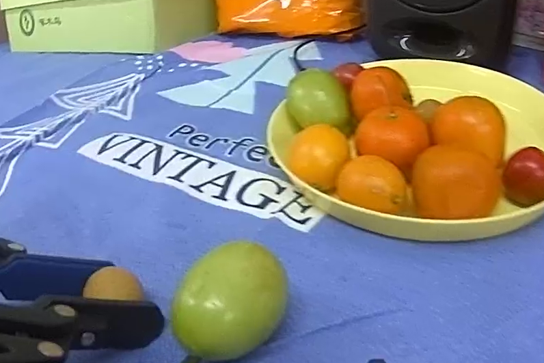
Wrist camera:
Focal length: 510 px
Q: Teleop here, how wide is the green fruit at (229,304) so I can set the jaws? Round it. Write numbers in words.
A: Two inches
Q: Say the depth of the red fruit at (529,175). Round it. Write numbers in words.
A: Nine inches
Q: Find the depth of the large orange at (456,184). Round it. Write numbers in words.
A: Eight inches
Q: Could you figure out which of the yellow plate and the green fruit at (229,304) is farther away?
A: The yellow plate
